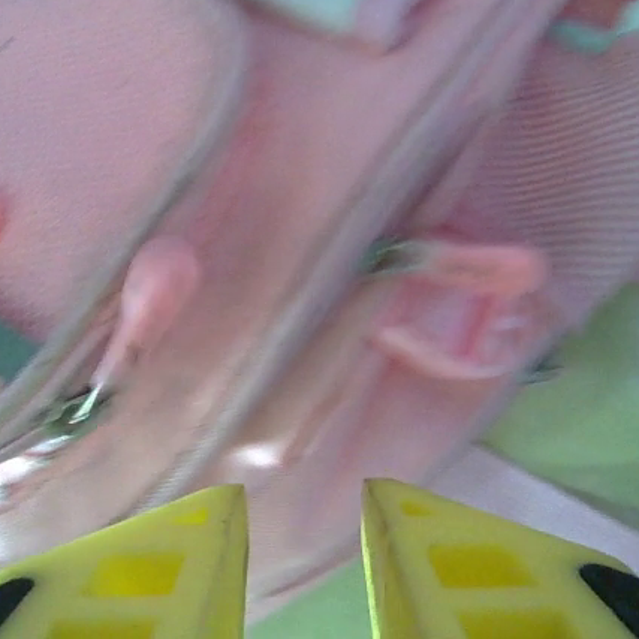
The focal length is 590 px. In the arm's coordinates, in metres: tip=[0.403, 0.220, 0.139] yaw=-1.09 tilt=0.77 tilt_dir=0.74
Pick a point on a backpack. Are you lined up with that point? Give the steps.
Backpack: pixel (6, 87)
Where the gripper would land, going straight down: (328, 501)
Offset right in the image ≈ -0.082 m
Offset up in the image ≈ 0.105 m
Image right, in the arm's axes = (cos(yaw), sin(yaw)) = (cos(-1.09), sin(-1.09)) = (0.462, -0.887)
Image up, in the arm's axes = (-sin(yaw), cos(yaw)) = (0.887, 0.462)
Move = offset right * image right + offset up * image up = -0.082 * (0.462, -0.887) + 0.105 * (0.887, 0.462) = (0.055, 0.121) m
New position = tip + move = (0.403, 0.220) + (0.055, 0.121) = (0.458, 0.341) m
Distance to move = sqrt(0.055^2 + 0.121^2) = 0.133 m
Lined up (within 0.02 m)? 0.133 >= 0.02, so no
